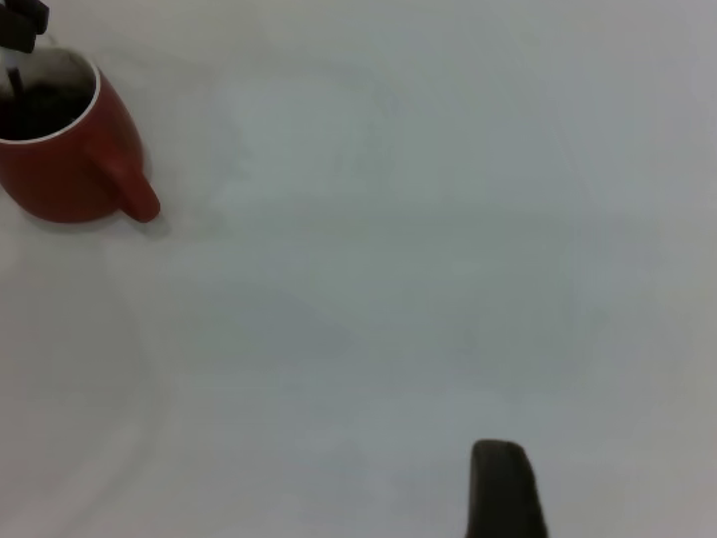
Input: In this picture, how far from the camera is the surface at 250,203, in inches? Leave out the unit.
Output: 22.4
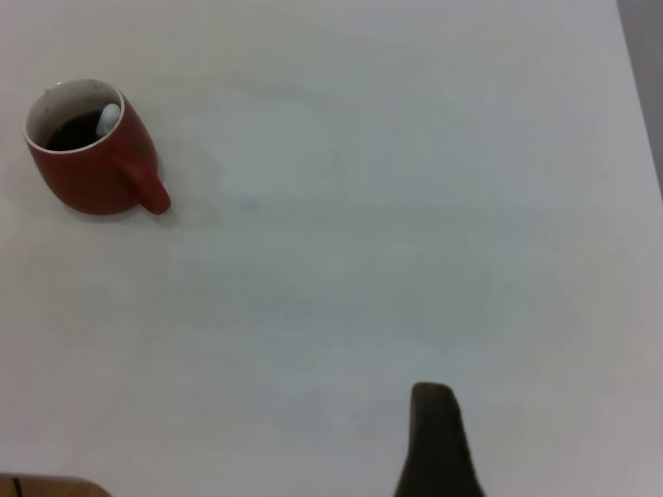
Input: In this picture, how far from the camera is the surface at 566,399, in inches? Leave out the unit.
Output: 18.8
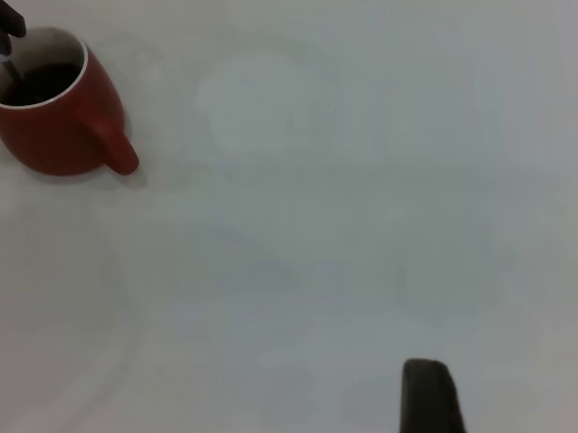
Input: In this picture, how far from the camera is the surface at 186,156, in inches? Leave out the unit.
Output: 22.6
